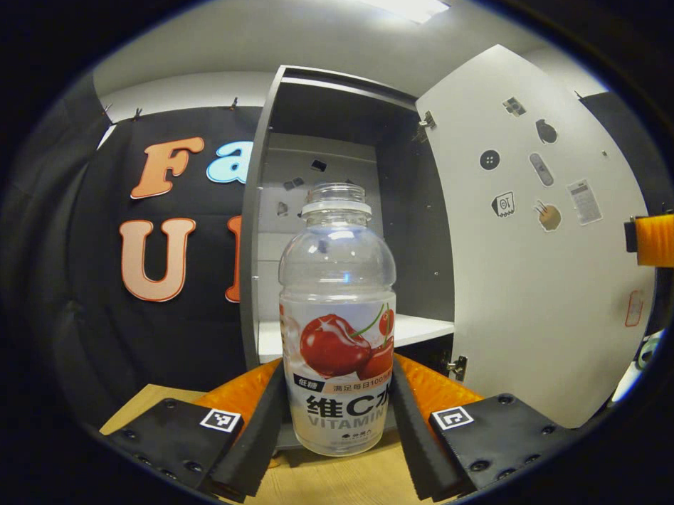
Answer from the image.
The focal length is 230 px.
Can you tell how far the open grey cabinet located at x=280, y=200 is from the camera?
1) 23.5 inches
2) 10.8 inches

1

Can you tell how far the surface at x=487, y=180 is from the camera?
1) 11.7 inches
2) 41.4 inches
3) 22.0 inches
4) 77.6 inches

1

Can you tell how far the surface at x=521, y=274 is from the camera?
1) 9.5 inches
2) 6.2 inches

1

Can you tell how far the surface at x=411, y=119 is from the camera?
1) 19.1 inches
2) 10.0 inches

1

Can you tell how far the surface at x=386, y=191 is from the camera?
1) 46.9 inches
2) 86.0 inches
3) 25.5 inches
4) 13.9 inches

3

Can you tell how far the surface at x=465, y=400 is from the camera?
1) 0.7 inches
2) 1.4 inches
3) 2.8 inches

3

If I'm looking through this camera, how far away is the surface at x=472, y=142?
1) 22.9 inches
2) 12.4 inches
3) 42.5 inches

2

